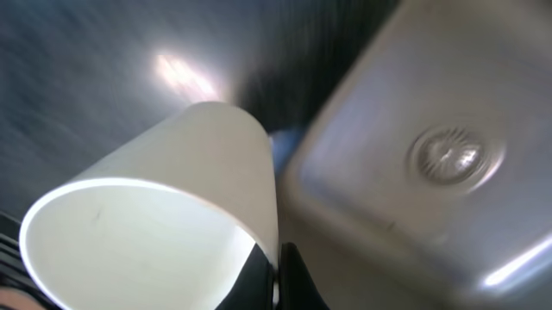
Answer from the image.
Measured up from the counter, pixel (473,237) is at 0.0 centimetres.
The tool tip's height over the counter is 11.7 centimetres.
